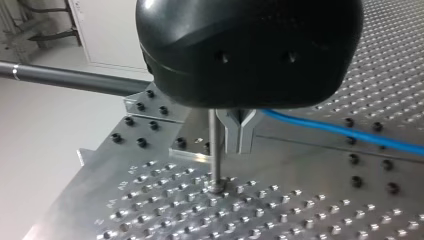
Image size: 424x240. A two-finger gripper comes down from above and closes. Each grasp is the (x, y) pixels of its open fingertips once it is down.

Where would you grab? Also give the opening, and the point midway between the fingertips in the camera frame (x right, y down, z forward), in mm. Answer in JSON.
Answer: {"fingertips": [[197, 151], [234, 147]], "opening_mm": 30, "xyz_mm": [1, 16, 244]}

